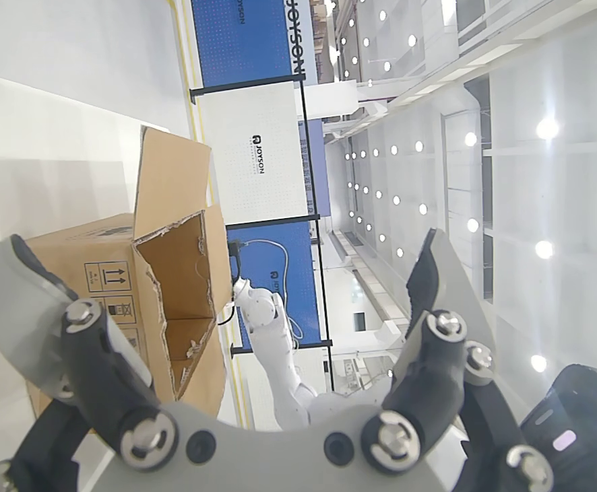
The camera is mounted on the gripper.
Distance (the surface at column 538, row 289, the surface at column 5, row 85): 5.18 m.
depth to the surface at column 407, row 17: 5.18 m.
spatial distance the surface at column 278, row 155 to the surface at column 455, row 182: 3.39 m.
d(the surface at column 407, row 17, the surface at column 523, row 162): 3.16 m.
measured depth of the surface at column 278, row 155: 3.16 m.
the surface at column 5, row 85 distance from lens: 0.33 m.
the surface at column 300, row 394 depth: 0.82 m.
the surface at column 523, row 162 depth estimate: 4.03 m.
